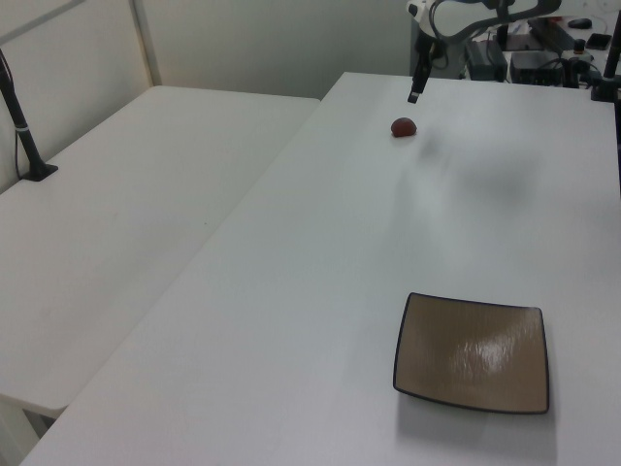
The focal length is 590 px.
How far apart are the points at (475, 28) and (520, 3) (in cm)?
9.8
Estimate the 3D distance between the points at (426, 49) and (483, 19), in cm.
23.7
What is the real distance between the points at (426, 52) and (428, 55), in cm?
0.8
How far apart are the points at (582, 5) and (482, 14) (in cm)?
17.2
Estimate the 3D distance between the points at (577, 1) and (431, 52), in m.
0.374
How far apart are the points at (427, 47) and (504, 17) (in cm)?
26.6
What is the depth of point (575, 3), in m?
1.021
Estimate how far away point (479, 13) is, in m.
1.110
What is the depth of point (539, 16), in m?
1.061
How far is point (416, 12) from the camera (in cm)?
132.8
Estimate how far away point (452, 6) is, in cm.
113.8
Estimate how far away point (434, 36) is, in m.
1.305
